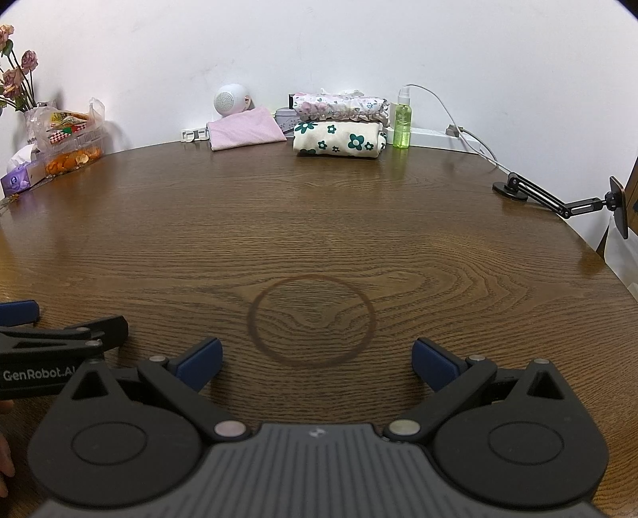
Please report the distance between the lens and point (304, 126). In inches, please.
17.0
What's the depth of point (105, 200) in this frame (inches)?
14.2
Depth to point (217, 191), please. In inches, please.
13.7
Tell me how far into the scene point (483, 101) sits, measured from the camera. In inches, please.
21.5
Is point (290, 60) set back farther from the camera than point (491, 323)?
yes
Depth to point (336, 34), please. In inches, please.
19.7
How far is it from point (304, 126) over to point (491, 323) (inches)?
15.6
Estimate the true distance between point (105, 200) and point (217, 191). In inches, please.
7.9
